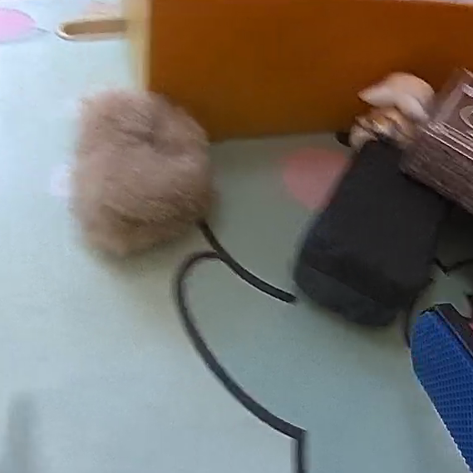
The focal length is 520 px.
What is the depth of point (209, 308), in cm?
15.3
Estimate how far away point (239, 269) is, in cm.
16.3
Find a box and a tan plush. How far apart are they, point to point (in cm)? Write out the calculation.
Box: pixel (263, 4), depth ~ 15.9 cm
Tan plush: pixel (144, 155), depth ~ 15.5 cm
Offset in the image plane ~ 6.1 cm
Depth offset = 15.9 - 15.5 = 0.4 cm
Straight-line distance = sqrt(offset in the image plane**2 + depth offset**2) = sqrt(6.1**2 + 0.4**2) = 6.1 cm
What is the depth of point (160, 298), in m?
0.155
